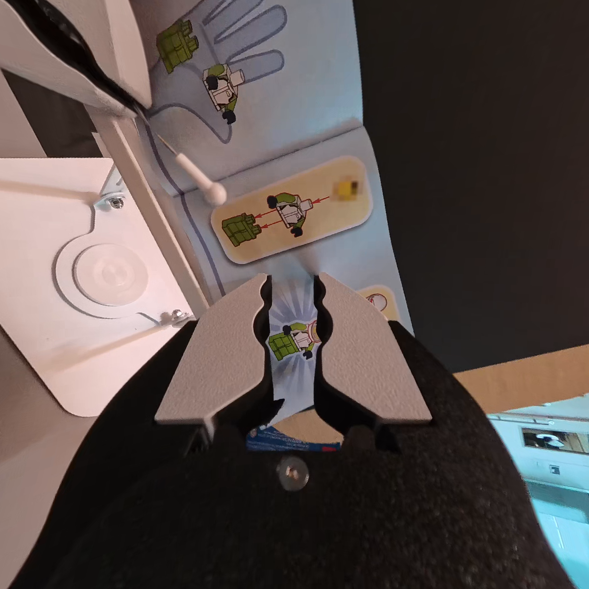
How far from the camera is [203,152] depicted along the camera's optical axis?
0.118 meters

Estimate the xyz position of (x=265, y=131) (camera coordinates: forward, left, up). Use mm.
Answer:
(115, 13, 74)

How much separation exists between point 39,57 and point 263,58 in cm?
7.5

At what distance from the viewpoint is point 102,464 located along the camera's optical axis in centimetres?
5.4

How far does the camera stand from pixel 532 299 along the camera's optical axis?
0.444ft

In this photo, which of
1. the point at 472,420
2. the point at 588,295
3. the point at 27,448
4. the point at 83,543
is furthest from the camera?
the point at 27,448

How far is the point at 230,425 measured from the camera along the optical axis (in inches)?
2.39

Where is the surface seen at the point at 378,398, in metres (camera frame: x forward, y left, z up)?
(0.068, -0.022, -0.027)

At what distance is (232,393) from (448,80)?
15.0 cm

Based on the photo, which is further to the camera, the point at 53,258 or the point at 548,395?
the point at 53,258

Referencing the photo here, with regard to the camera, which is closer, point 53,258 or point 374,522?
point 374,522

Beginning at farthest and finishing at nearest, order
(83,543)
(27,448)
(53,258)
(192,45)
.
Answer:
(53,258) → (27,448) → (192,45) → (83,543)

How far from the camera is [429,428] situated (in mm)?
61

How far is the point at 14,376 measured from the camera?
0.639 ft

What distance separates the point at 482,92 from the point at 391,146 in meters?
0.041

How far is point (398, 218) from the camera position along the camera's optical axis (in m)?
0.128

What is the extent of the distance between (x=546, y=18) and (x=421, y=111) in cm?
5.3

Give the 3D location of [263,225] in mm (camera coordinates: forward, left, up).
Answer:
(133, 17, 36)

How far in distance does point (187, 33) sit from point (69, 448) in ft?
0.967

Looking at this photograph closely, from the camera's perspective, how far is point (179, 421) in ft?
0.205

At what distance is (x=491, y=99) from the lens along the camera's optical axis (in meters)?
0.111

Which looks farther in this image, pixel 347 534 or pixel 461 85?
pixel 461 85

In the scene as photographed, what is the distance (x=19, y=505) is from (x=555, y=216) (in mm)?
383
